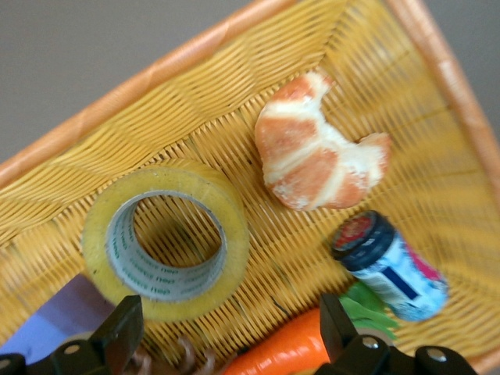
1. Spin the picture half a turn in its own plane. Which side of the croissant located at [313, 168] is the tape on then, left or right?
right
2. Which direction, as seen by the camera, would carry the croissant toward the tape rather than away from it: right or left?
left
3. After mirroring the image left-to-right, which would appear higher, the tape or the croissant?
the croissant
